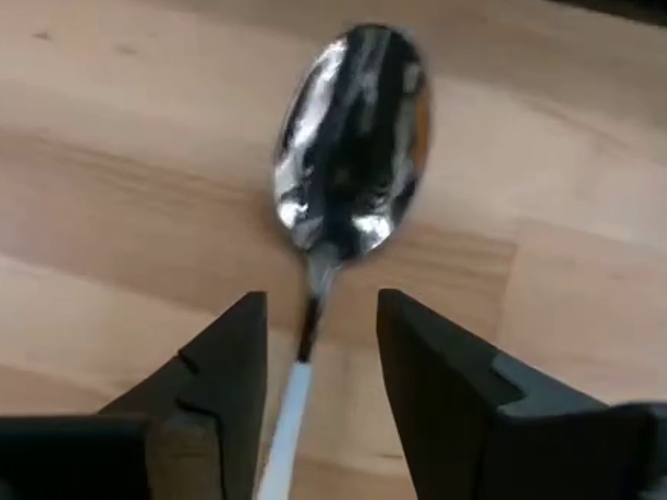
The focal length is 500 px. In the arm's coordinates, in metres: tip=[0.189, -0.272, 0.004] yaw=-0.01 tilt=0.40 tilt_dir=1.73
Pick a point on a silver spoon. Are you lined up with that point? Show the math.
Silver spoon: pixel (354, 140)
Where the gripper would land: (324, 303)
Gap right in the picture ≈ 0.007 m
Gap up in the picture ≈ 0.038 m
Picture right, in the arm's axes = (cos(yaw), sin(yaw)) = (cos(-0.01), sin(-0.01)) = (1.000, -0.010)
Picture up, in the arm's axes = (-sin(yaw), cos(yaw)) = (0.010, 1.000)
Move = gap right × picture right + gap up × picture up = 0.007 × (1.000, -0.010) + 0.038 × (0.010, 1.000) = (0.007, 0.038) m
New position = tip + move = (0.189, -0.272) + (0.007, 0.038) = (0.196, -0.234) m
Distance to move = √(0.007² + 0.038²) = 0.039 m
Lined up (within 0.02 m)? 0.039 ≥ 0.02, so no
